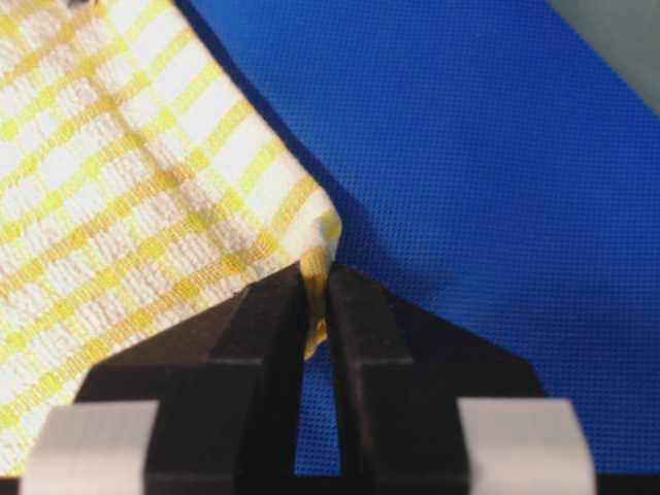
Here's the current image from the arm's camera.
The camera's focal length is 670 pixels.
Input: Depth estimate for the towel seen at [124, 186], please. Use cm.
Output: 17.7 cm
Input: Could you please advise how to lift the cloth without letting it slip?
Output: Pinch its corner firmly between the gripper's fingers and lift slowly.
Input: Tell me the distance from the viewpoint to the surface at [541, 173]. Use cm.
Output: 17.6 cm
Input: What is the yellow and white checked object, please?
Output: A cloth, perhaps a kitchen towel
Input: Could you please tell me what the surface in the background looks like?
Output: A blue, woven-looking fabric surface
